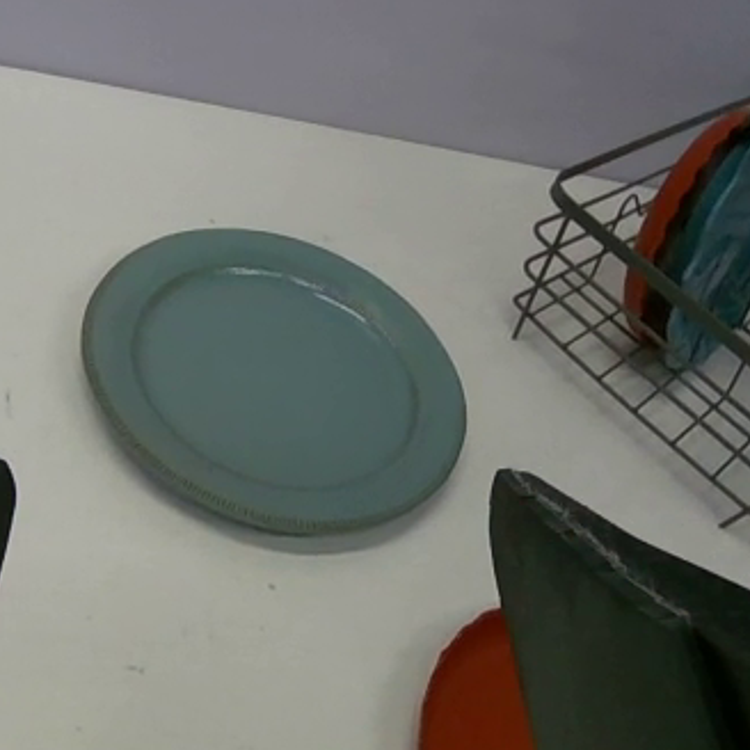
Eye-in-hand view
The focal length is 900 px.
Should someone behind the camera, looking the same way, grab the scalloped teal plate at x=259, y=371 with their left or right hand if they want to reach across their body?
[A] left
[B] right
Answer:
B
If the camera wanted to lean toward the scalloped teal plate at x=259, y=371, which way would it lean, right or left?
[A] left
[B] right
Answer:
A
